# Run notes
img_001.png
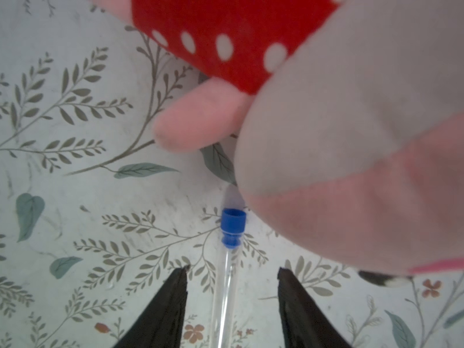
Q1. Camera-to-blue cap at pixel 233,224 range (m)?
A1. That's 0.119 m.

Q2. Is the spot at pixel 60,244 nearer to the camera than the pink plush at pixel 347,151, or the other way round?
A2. The pink plush at pixel 347,151 is closest.

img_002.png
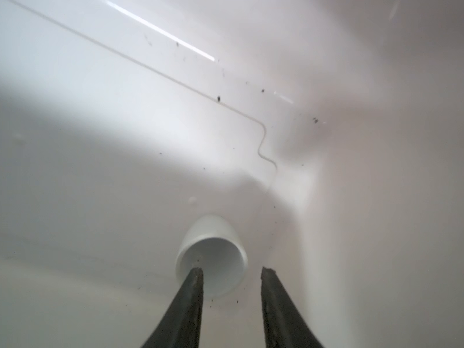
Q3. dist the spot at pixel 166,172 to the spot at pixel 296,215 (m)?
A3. ~0.108 m

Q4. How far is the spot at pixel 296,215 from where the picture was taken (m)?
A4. Depth: 0.163 m.

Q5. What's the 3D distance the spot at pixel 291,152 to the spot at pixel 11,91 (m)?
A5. My estimate is 0.177 m.

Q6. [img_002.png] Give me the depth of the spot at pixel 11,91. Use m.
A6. Roughly 0.110 m.

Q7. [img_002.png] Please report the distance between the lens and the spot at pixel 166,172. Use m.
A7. 0.138 m, roughly.

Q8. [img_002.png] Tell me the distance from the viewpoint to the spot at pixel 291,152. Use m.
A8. Roughly 0.146 m.

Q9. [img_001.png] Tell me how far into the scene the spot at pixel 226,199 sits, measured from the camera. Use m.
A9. It's roughly 0.129 m from the lens.

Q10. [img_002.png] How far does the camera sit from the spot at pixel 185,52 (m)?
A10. It's 0.114 m away.

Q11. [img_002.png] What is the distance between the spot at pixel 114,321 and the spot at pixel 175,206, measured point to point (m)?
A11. That's roughly 0.118 m.

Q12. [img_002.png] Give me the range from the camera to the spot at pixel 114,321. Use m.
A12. About 0.173 m from the camera.

